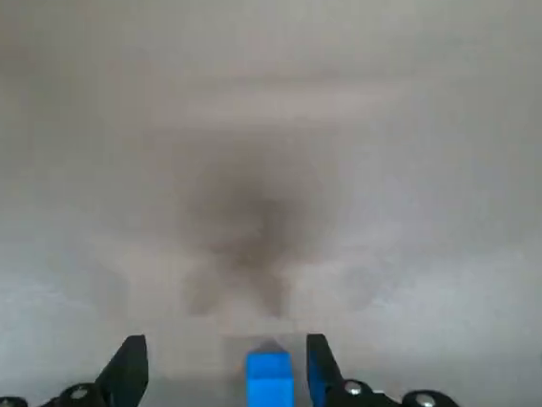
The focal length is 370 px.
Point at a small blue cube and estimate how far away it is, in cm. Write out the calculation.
Location: (270, 394)
Edges: (246, 386), (293, 384)
Apparent size = √((293 − 246)² + (386 − 384)²) = 47 px
Real size ≈ 2.0 cm
Depth = focal length × real size ÷ apparent size = 370 × 2.0 ÷ 47 = 15.7 cm
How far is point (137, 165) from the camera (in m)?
0.16
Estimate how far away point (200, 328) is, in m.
0.17
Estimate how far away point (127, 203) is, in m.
0.16
